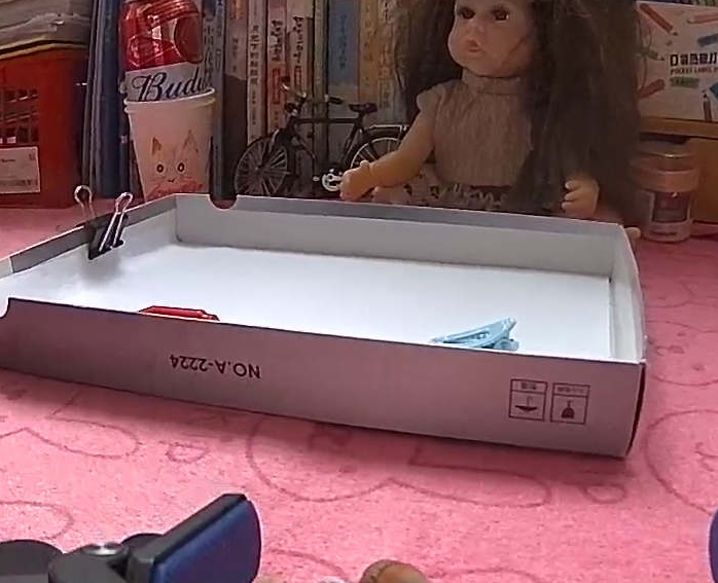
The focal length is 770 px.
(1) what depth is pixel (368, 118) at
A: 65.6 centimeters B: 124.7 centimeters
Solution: A
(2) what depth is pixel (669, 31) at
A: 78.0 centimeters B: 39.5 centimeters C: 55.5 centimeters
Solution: C
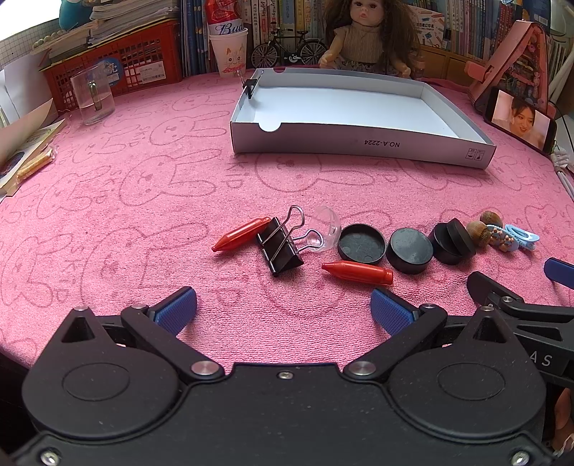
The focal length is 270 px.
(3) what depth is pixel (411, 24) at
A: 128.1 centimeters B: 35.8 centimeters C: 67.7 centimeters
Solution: B
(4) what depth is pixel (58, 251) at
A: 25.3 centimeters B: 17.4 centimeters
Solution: B
